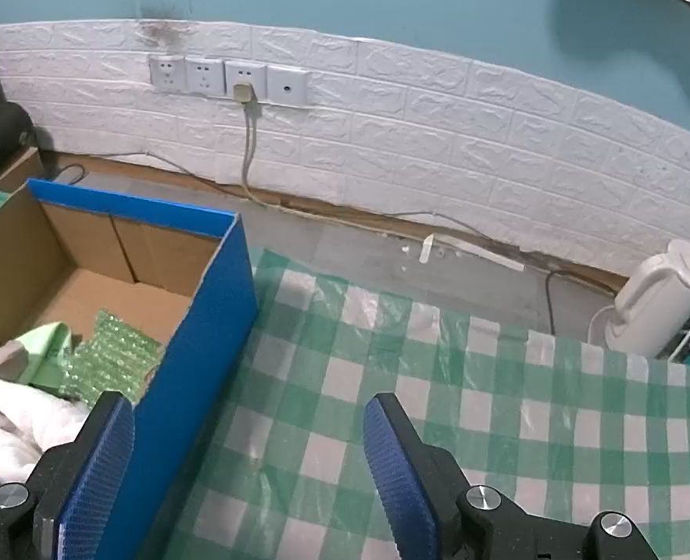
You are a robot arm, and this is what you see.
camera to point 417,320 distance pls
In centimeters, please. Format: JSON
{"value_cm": 43}

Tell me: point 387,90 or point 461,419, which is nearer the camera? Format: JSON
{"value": "point 461,419"}

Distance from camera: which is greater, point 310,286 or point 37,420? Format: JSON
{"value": "point 310,286"}

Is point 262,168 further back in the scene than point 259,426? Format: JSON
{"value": true}

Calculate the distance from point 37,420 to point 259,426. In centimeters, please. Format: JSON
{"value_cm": 17}

